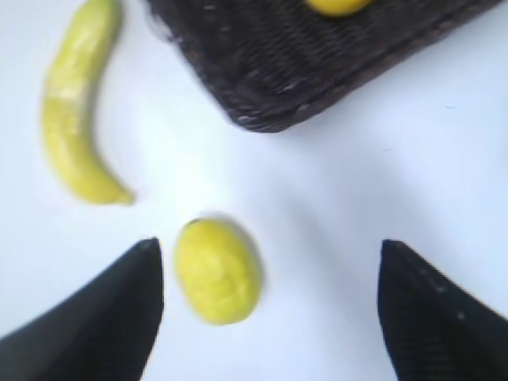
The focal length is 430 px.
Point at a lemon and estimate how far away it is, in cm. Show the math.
Position in the image: (217, 269)
Edge pixels: (203, 217), (233, 323)
Size in pixels = sqrt((233 - 203)^2 + (323 - 217)^2) = 110 px
Real size: about 8.7 cm
Distance = focal length * real size / size in pixels = 430 * 8.7 / 110 = 34.0 cm
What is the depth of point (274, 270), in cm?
37.7
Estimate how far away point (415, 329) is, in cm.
9.5
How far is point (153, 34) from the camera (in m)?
0.393
